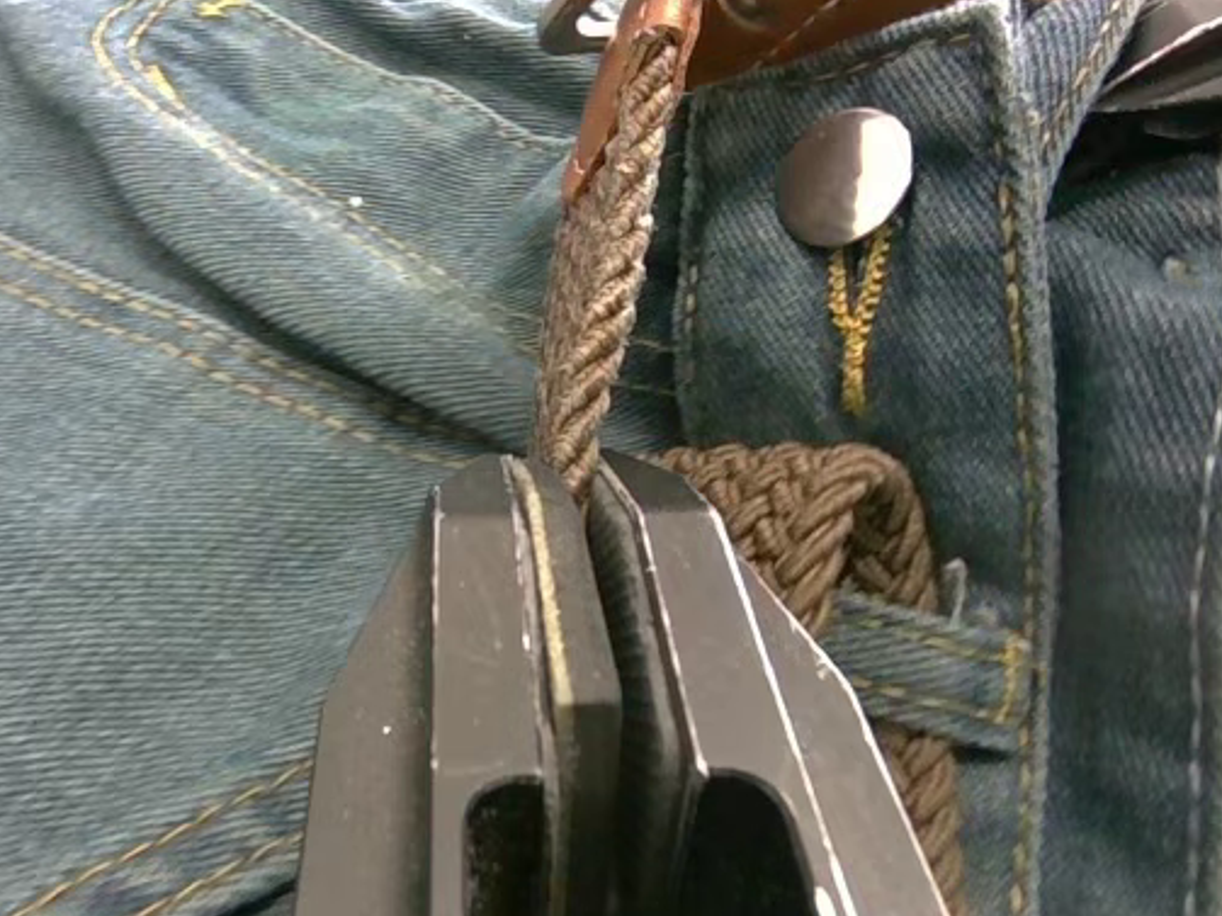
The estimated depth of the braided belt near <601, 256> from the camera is ninety-two millimetres.
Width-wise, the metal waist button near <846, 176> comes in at sixteen millimetres.
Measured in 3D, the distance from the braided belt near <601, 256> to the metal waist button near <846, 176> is forty-two millimetres.
